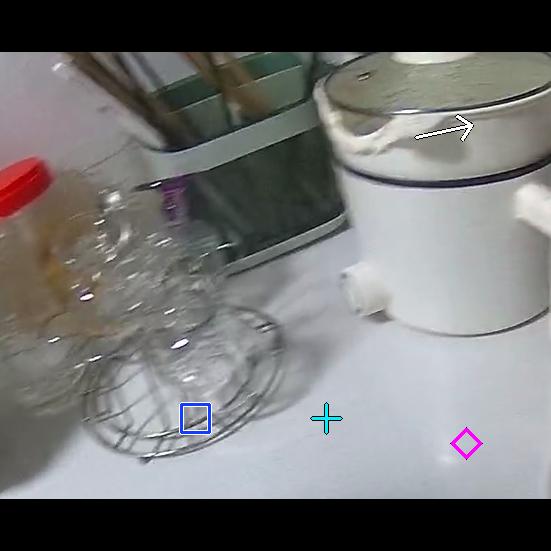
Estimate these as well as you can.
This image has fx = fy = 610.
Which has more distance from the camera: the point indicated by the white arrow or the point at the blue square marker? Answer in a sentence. In this photo, of the point at the blue square marker and the point indicated by the white arrow, the more distant one is the point at the blue square marker.
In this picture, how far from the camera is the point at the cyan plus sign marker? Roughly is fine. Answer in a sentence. Relative to the camera, the point at the cyan plus sign marker sits at a depth of 41 cm.
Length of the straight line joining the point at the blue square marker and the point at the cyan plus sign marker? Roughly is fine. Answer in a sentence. The point at the blue square marker and the point at the cyan plus sign marker are 10 cm apart.
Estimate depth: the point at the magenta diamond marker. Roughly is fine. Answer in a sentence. Seen from the camera, the point at the magenta diamond marker lies at a depth of 36 cm.
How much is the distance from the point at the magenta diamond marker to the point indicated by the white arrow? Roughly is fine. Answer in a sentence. The distance of the point at the magenta diamond marker from the point indicated by the white arrow is about 19 cm.
